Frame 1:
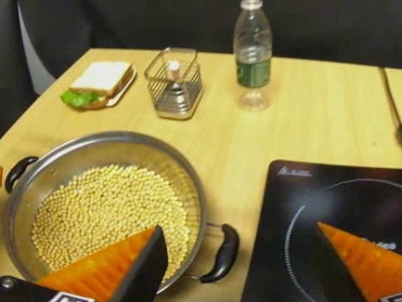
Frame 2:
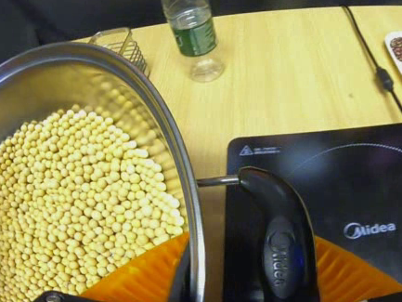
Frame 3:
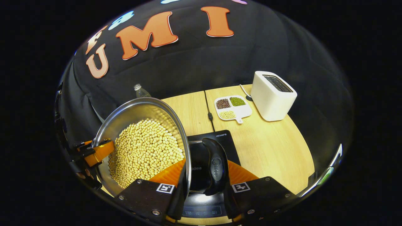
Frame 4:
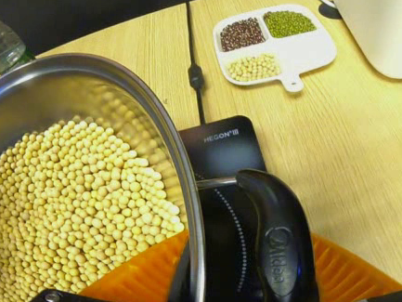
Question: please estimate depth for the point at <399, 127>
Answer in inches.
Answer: 11.0

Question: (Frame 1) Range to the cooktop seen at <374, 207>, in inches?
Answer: 12.7

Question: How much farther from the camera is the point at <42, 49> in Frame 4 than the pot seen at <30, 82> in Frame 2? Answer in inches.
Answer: 13.1

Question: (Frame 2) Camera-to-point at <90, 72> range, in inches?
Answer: 7.8

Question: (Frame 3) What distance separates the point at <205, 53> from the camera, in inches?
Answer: 17.0

